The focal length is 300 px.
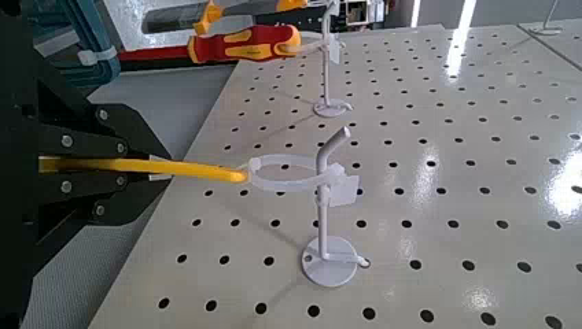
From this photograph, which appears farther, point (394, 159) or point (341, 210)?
point (394, 159)

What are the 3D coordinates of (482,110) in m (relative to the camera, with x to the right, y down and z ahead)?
(0.178, -0.053, 0.276)

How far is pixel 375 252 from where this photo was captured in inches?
7.09

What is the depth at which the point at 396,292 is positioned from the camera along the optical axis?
0.161 m

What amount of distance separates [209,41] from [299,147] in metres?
0.124

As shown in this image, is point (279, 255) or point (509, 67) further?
point (509, 67)

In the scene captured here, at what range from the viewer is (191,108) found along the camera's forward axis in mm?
400

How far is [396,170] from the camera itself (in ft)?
0.753

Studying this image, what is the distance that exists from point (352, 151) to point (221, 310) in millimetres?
157

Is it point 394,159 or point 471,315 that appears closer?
point 471,315

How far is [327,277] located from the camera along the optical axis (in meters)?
0.169

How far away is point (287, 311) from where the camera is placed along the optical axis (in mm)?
160

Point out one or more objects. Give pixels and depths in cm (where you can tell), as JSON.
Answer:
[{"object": "pegboard hook", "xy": [323, 222], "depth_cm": 14.8}, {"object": "yellow handle", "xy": [192, 169]}]

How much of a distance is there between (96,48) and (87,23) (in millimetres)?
13

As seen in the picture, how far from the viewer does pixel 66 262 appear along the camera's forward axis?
0.234 m

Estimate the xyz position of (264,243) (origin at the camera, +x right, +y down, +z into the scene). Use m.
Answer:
(-0.018, 0.050, 0.194)

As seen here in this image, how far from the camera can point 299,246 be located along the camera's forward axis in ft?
0.621

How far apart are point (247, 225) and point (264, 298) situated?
0.054 meters
